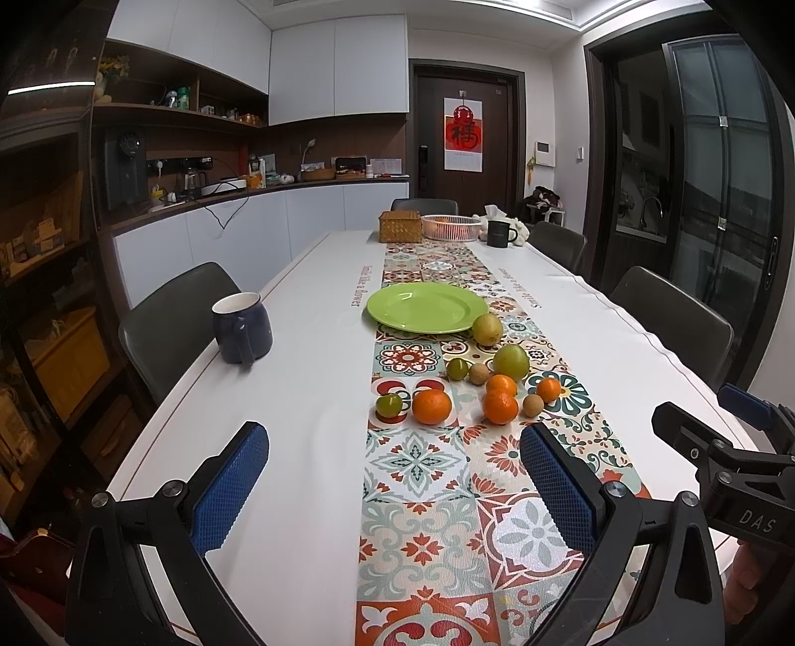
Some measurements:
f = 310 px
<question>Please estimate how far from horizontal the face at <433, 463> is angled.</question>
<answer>0°.</answer>
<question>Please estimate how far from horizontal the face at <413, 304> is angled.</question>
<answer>5°.</answer>
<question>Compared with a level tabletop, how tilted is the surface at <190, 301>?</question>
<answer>55°.</answer>
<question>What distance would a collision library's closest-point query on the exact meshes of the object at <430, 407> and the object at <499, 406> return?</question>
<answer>35 millimeters.</answer>
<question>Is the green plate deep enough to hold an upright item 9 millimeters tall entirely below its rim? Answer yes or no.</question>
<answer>Yes.</answer>
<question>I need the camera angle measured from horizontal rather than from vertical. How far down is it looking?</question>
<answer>27°.</answer>
